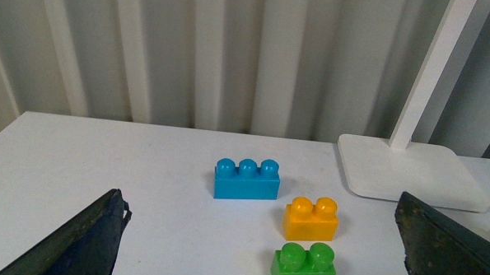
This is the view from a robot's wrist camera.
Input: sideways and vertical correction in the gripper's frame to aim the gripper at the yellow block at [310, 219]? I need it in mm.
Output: 100 millimeters right; 234 millimeters down
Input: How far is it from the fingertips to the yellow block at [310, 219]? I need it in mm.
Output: About 348 millimeters
